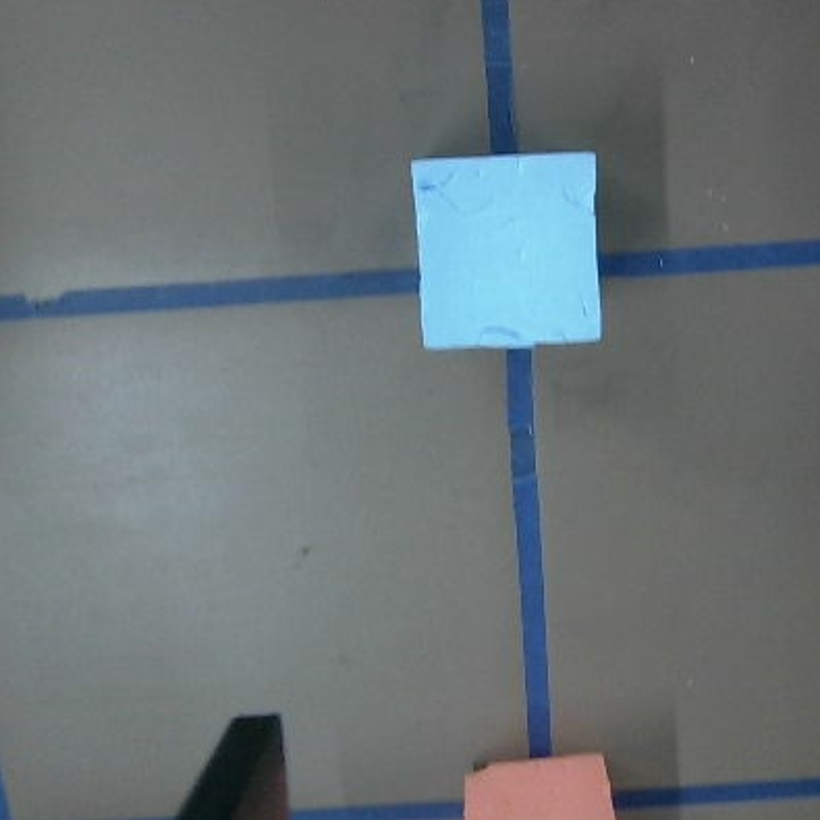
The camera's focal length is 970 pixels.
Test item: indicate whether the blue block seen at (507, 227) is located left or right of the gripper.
Going by the photo, left.

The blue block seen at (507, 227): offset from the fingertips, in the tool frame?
The gripper should go 0.010 metres to the left, 0.091 metres up and 0.161 metres forward.

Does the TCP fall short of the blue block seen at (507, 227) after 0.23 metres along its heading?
no

